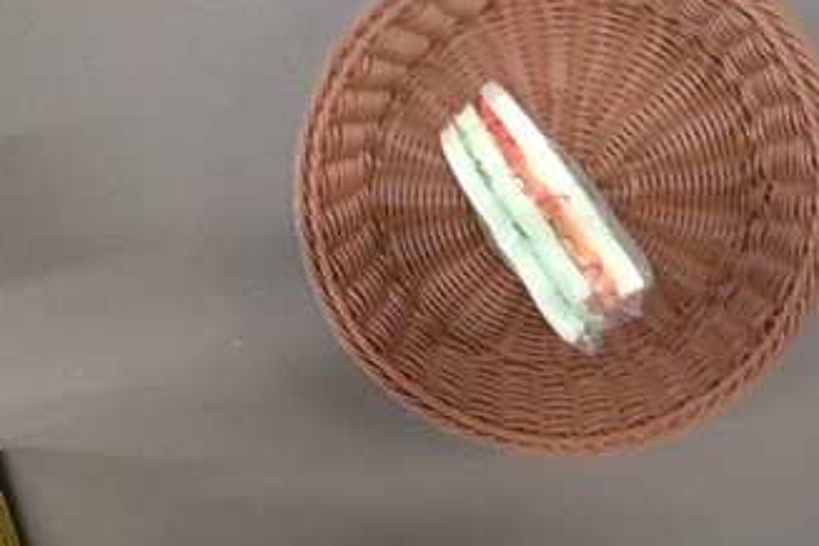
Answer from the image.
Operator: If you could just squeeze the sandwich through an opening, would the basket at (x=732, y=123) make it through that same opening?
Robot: no
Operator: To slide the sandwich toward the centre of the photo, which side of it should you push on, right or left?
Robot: right
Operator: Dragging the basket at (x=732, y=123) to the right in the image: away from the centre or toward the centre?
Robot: away from the centre
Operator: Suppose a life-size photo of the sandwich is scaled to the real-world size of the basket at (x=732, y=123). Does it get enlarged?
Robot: yes
